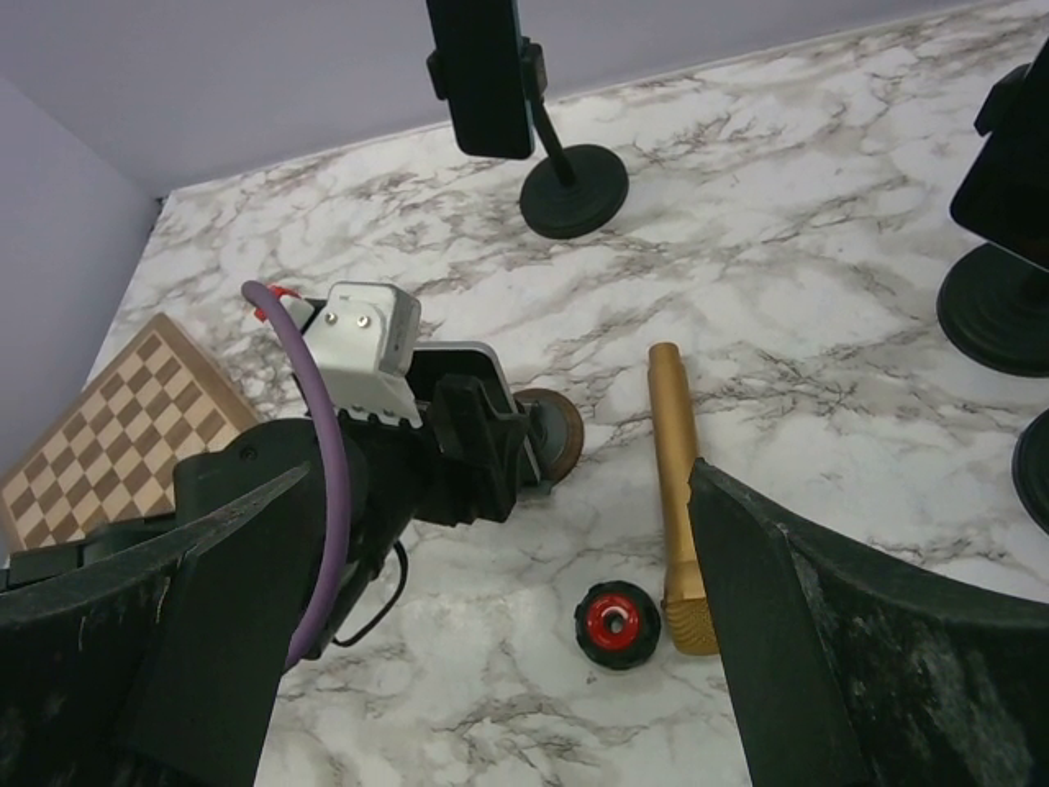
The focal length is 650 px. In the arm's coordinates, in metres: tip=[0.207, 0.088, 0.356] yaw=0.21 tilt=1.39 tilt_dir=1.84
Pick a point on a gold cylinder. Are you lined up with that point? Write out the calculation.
Gold cylinder: at (685, 607)
Spot straight below the gripper: (690, 649)
Error right in the picture ≈ 0.001 m
Error up in the picture ≈ 0.024 m
Picture right, in the arm's axes = (cos(yaw), sin(yaw)) = (cos(0.21), sin(0.21)) = (0.978, 0.208)
Picture up, in the arm's axes = (-sin(yaw), cos(yaw)) = (-0.208, 0.978)
Move = error right × picture right + error up × picture up = 0.001 × (0.978, 0.208) + 0.024 × (-0.208, 0.978) = (-0.004, 0.024) m
Goal = tip + move = (0.207, 0.088) + (-0.004, 0.024) = (0.203, 0.112) m
Length of the move = √((-0.004)² + 0.024²) = 0.024 m
Lined up (within 0.02 m)? 0.024 ≥ 0.02, so no
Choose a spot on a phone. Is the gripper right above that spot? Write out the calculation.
Phone: at (476, 64)
Spot straight below the gripper: (690, 649)
Error right in the picture ≈ -0.082 m
Error up in the picture ≈ 0.400 m
Picture right, in the arm's axes = (cos(yaw), sin(yaw)) = (cos(0.21), sin(0.21)) = (0.978, 0.208)
Picture up, in the arm's axes = (-sin(yaw), cos(yaw)) = (-0.208, 0.978)
Move = error right × picture right + error up × picture up = -0.082 × (0.978, 0.208) + 0.400 × (-0.208, 0.978) = (-0.163, 0.374) m
Goal = tip + move = (0.207, 0.088) + (-0.163, 0.374) = (0.044, 0.462) m
Length of the move = √((-0.163)² + 0.374²) = 0.408 m
Lined up (within 0.02 m)? 0.408 ≥ 0.02, so no
